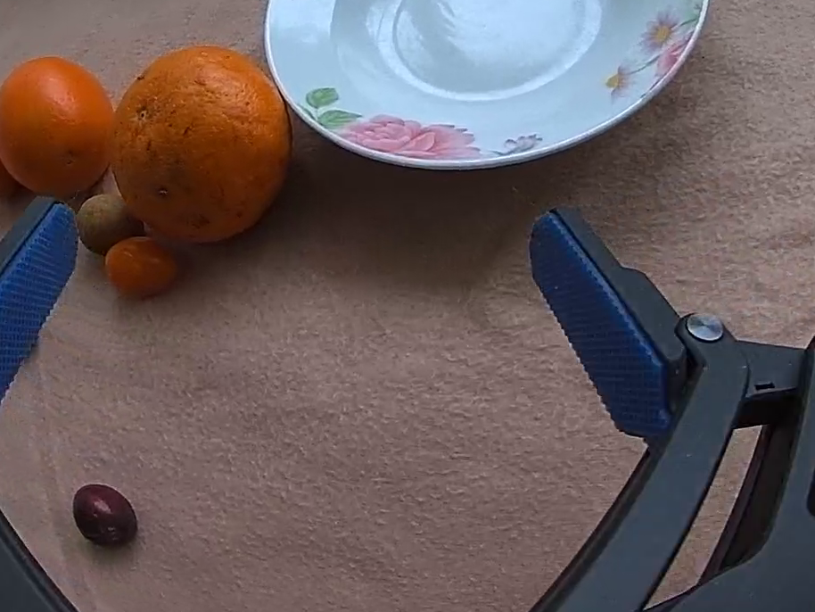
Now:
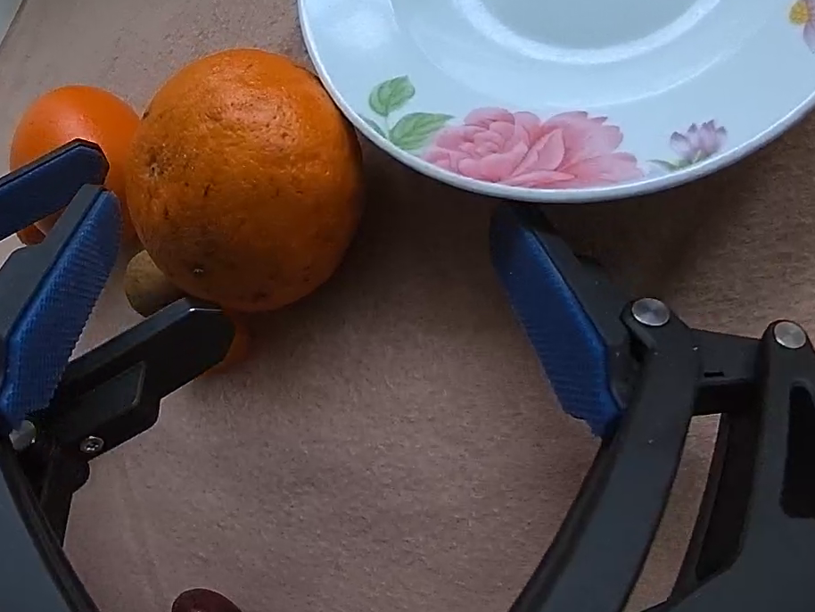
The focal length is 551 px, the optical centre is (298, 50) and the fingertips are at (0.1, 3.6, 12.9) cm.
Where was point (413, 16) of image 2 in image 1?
[346, 51]
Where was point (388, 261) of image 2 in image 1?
[296, 223]
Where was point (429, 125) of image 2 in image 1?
[345, 118]
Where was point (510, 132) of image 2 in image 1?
[400, 129]
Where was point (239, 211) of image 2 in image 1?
[206, 147]
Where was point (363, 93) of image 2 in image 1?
[302, 92]
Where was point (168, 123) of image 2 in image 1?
[162, 83]
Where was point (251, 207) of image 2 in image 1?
[216, 145]
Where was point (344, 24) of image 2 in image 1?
[295, 47]
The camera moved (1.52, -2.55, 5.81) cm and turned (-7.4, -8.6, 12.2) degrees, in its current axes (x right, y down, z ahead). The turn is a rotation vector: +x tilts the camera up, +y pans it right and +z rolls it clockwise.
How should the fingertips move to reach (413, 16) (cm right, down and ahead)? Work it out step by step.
Same point in image 1: (346, 51)
Lens distortion: small
Corrected for the turn = (346, 51) rotated by (7.4, 8.6, -12.2) degrees = (423, -41)
Shift in y = -41 - 16 = -57 px
Pixels from centre = -41 - 50 = -91 px
Depth = (focal length * move down - pixels from centre * move ahead) / shift = (551 * (-2.55) - (-91) * 5.81) / (-57) = (-1405.05 - (-528.71)) / (-57) = -876.34 / (-57) = 15.4 cm
Right of the camera = (x - centre x) * depth / focal length = (413 - 298) * 15.4 / 551 = 3.2 cm
Down from the camera = (y - centre y) * depth / focal length = (16 - 50) * 15.4 / 551 = -1.0 cm
Offset = (right, down, depth) - fingertips = (3.2, -1.0, 15.4) - (0.1, 3.6, 12.9) = (3.1, -4.6, 2.5) cm
Between the fingers? no
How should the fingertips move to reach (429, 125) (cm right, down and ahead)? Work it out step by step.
Same point in image 1: (345, 118)
Lens distortion: small
Corrected for the turn = (345, 118) rotated by (7.4, 8.6, -12.2) degrees = (435, 27)
Shift in y = 27 - 125 = -98 px
Pixels from centre = 27 - 50 = -23 px
Depth = (focal length * move down - pixels from centre * move ahead) / shift = (551 * (-2.55) - (-23) * 5.81) / (-98) = (-1405.05 - (-133.63)) / (-98) = -1271.42 / (-98) = 13.0 cm
Right of the camera = (x - centre x) * depth / focal length = (429 - 298) * 13.0 / 551 = 3.1 cm
Down from the camera = (y - centre y) * depth / focal length = (125 - 50) * 13.0 / 551 = 1.8 cm
Offset = (right, down, depth) - fingertips = (3.1, 1.8, 13.0) - (0.1, 3.6, 12.9) = (3.0, -1.8, 0.1) cm
Between the fingers? maybe
